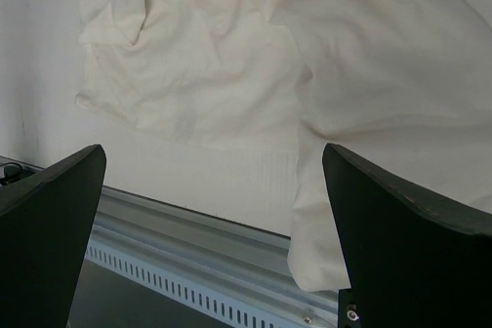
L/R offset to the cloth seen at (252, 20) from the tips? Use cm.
3.6 centimetres right

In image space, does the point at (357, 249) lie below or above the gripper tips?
below

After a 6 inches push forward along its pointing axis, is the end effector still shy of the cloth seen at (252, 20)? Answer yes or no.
yes

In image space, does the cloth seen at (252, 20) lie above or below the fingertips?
above

